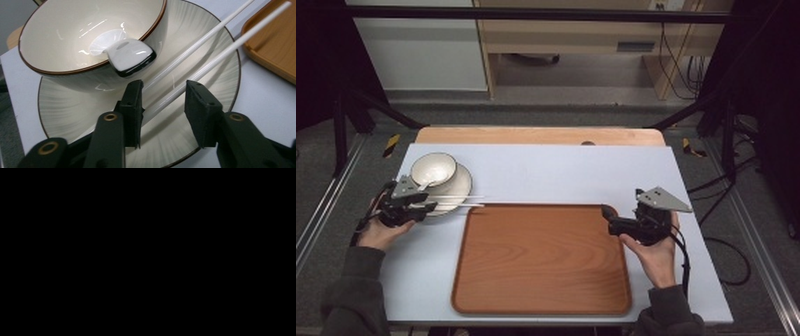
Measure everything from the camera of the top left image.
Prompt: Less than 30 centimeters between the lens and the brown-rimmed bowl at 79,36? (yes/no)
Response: yes

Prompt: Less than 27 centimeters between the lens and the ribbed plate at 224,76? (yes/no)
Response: yes

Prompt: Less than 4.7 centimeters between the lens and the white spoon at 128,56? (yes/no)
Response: no

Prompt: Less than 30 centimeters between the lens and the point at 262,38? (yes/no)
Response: yes

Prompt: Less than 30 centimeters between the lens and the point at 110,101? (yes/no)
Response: yes

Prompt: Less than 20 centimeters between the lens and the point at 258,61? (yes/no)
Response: yes

